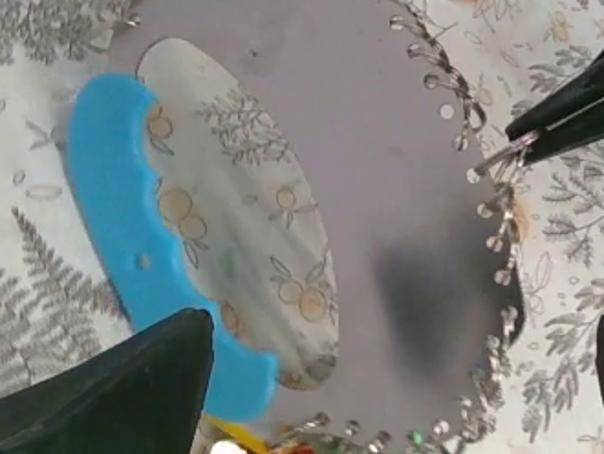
1. What depth does the camera see the surface at <504, 312> at (cm)? No need to be exact. Say it as you would aloud.
nineteen centimetres
2. Calculate the distance from the surface at <275, 306> to the surface at <198, 118>. (in cm) No need to be exact. Say it as you would aloud.
seven centimetres
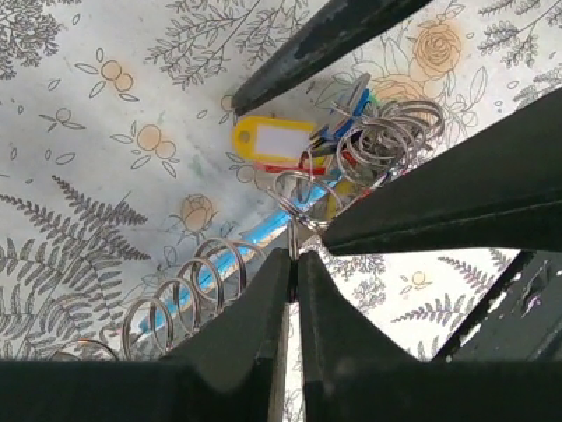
3. What depth does the camera see the surface at <28, 231> at (cm)? No need to be exact. Say it as you would aloud.
twenty-seven centimetres
4. Calculate the distance from the surface at <58, 257> to the surface at <181, 263>. (in cm) No need to be exact. Say it as you would aloud.
six centimetres
